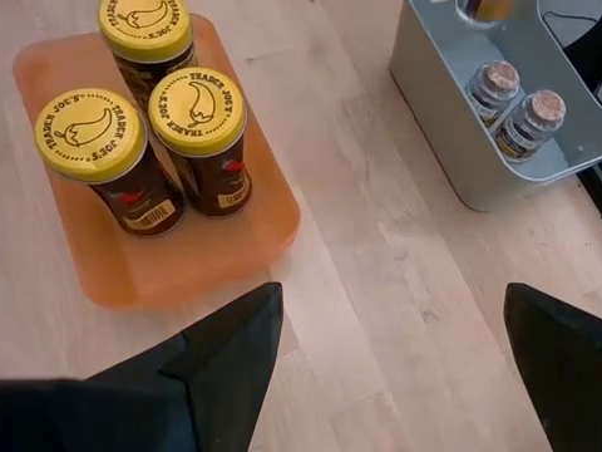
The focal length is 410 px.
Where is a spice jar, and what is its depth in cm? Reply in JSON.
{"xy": [93, 145], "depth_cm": 19.7}
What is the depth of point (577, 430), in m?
0.077
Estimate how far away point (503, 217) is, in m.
0.357
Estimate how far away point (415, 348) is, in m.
0.305
